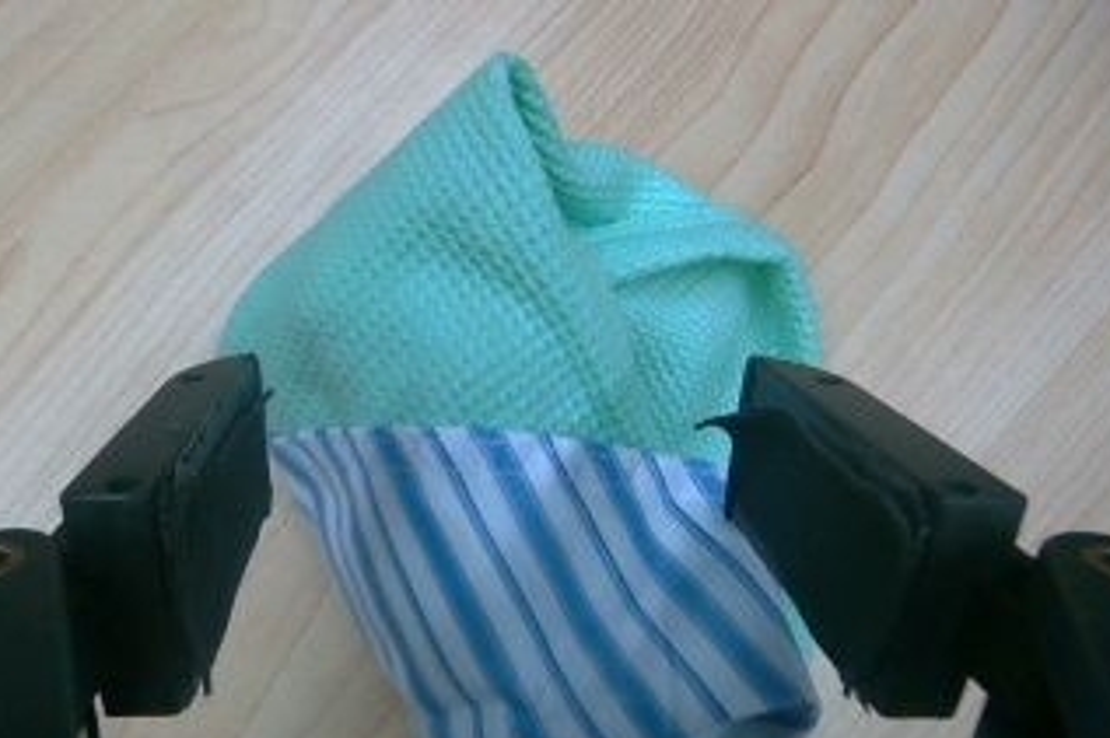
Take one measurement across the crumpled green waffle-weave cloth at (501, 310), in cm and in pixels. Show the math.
Actual size ≈ 6.7 cm
Opposite edges: (362, 180), (646, 445)
Apparent size = sqrt((646 - 362)^2 + (445 - 180)^2) = 388 px
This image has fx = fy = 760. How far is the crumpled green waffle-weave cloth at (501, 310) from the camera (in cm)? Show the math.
Depth = focal length * actual size / apparent size = 760 * 6.7 / 388 = 13.1 cm
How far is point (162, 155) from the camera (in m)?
0.181
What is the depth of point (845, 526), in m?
0.081
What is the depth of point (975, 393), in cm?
16.5
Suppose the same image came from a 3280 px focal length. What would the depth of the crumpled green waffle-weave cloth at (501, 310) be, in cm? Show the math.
Depth = focal length * actual size / apparent size = 3280 * 6.7 / 388 = 56.6 cm
